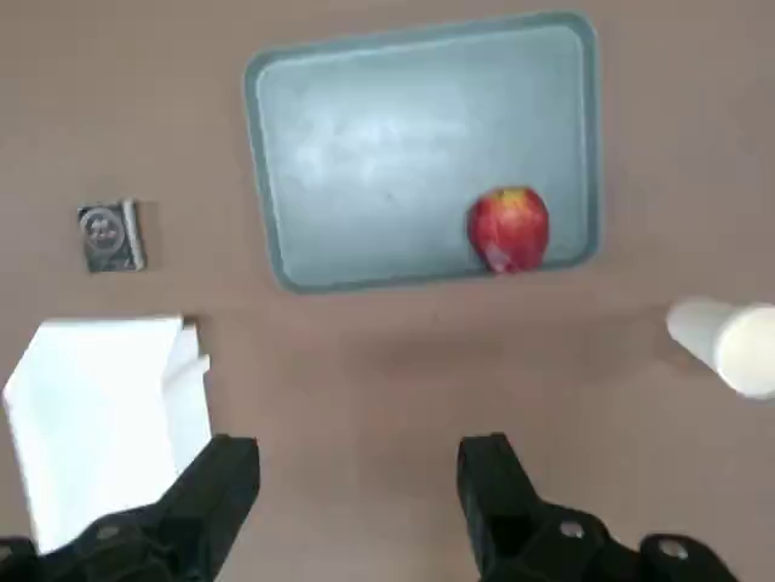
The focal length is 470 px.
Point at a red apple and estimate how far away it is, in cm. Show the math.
Position in the image: (510, 217)
Opposite edges: (507, 188), (507, 272)
Span in the image = 272 - 188 = 84 px
Real span: about 8.4 cm
Depth = focal length * real span / span in the image = 470 * 8.4 / 84 = 47.0 cm
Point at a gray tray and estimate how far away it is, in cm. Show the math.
Position in the image: (380, 132)
Opposite edges: (256, 169), (597, 136)
Span in the image = sqrt((597 - 256)^2 + (169 - 136)^2) = 343 px
Real span: about 35.3 cm
Depth = focal length * real span / span in the image = 470 * 35.3 / 343 = 48.4 cm
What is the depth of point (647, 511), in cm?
54.8
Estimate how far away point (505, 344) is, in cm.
51.8
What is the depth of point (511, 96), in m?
0.469
